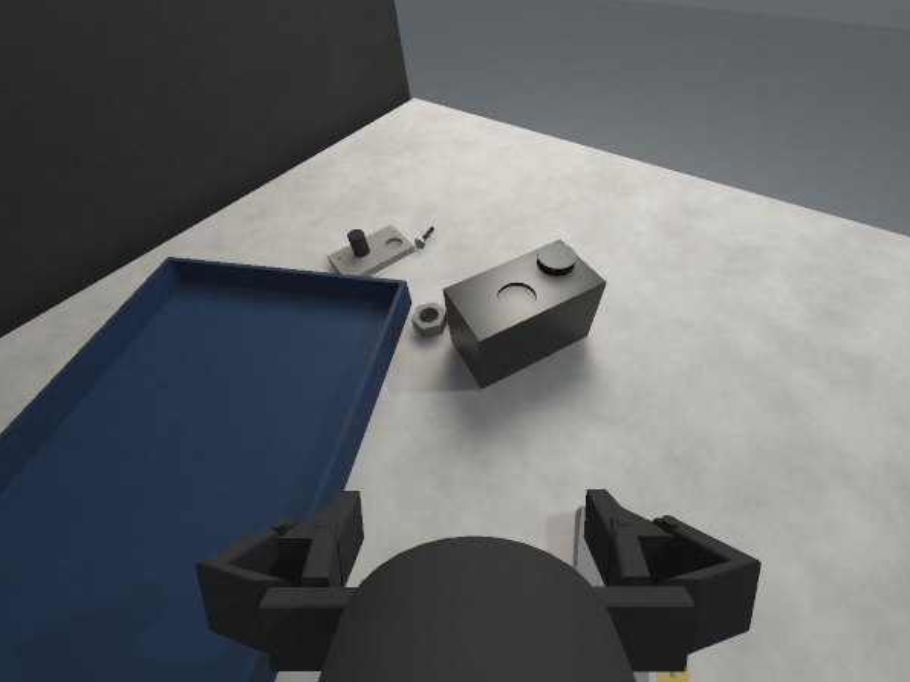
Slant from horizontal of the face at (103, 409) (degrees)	0
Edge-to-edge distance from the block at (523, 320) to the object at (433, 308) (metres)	0.012
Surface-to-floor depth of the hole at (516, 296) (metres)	0.004
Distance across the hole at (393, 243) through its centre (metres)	0.022
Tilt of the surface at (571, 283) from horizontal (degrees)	1
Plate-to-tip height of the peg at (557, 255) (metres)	0.009
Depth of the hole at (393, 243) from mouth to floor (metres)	0.005
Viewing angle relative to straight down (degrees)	35
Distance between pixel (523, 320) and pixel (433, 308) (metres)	0.124
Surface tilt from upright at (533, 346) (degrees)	0
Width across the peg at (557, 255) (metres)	0.032
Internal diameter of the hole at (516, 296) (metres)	0.032
